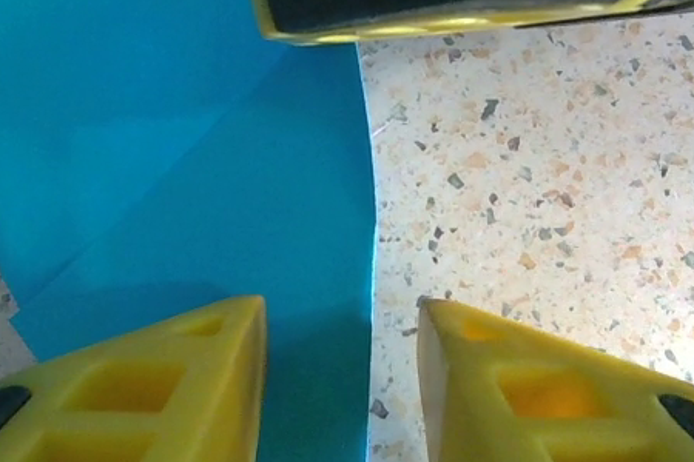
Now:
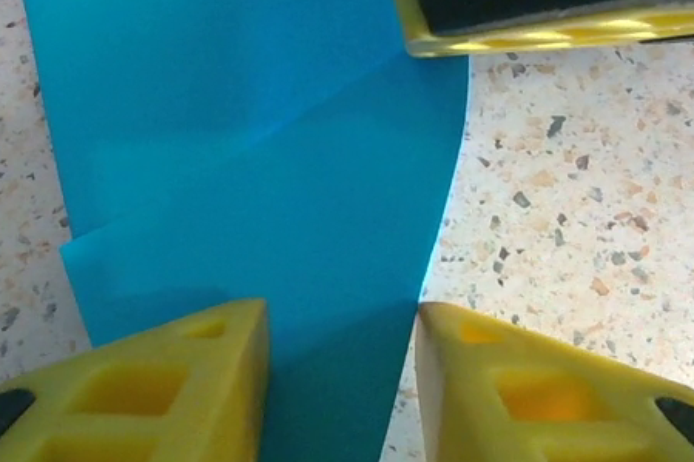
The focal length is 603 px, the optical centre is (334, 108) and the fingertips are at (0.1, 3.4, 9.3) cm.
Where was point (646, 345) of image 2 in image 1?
[569, 314]
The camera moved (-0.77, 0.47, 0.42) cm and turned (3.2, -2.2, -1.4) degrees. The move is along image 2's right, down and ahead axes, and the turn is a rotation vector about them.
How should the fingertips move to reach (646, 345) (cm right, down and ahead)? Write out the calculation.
Match in image 1: (569, 314)
Lens distortion: small
With the camera's turn undone = (569, 314) rotated by (-3.2, 2.2, 1.4) degrees = (596, 362)
Disparity in x = 596 - 646 = -50 px
Pixels from centre = 596 - 334 = 262 px
Depth = (focal length * move right - pixels from centre * move ahead) / disparity = (603 * (-0.77) - 262 * 0.42) / (-50) = (-464.31 - 110.04) / (-50) = -574.35 / (-50) = 11.5 cm
Right of the camera = (x - centre x) * depth / focal length = (646 - 334) * 11.5 / 603 = 6.0 cm
Down from the camera = (y - centre y) * depth / focal length = (345 - 108) * 11.5 / 603 = 4.5 cm
Offset = (right, down, depth) - fingertips = (6.0, 4.5, 11.5) - (0.1, 3.4, 9.3) = (5.9, 1.1, 2.2) cm
Between the fingers? no
